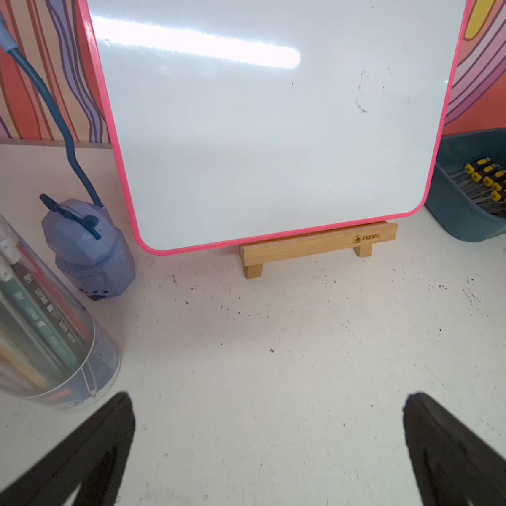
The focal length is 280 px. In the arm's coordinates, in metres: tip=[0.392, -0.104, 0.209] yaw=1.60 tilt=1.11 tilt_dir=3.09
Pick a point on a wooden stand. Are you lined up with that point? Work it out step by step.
Wooden stand: pixel (361, 236)
Going straight down, the gripper lands at: (234, 448)
Error right in the picture ≈ 0.131 m
Error up in the picture ≈ 0.188 m
Picture right, in the arm's axes = (cos(yaw), sin(yaw)) = (cos(1.60), sin(1.60)) = (-0.029, 1.000)
Picture up, in the arm's axes = (-sin(yaw), cos(yaw)) = (-1.000, -0.029)
Move = error right × picture right + error up × picture up = 0.131 × (-0.029, 1.000) + 0.188 × (-1.000, -0.029) = (-0.192, 0.126) m
Target = tip + move = (0.392, -0.104) + (-0.192, 0.126) = (0.200, 0.022) m
Length of the move = √((-0.192)² + 0.126²) = 0.230 m
Lined up (within 0.02 m)? 0.230 ≥ 0.02, so no
